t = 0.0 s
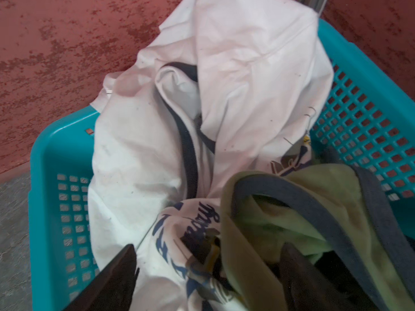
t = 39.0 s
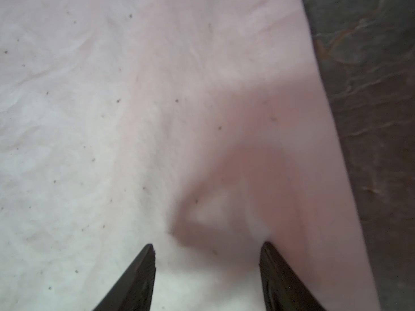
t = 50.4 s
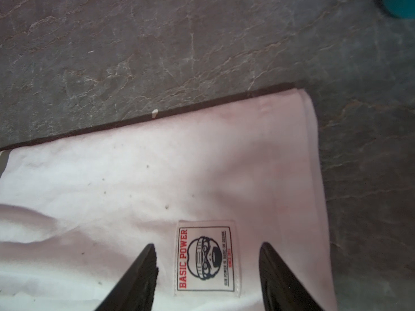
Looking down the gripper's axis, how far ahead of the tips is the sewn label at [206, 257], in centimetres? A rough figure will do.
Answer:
2cm or so.
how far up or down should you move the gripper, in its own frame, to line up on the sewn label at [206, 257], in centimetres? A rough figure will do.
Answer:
Looks like 3cm down.
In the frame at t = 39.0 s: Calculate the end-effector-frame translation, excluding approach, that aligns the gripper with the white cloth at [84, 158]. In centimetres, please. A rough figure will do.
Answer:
Move 8cm left and 3cm up.
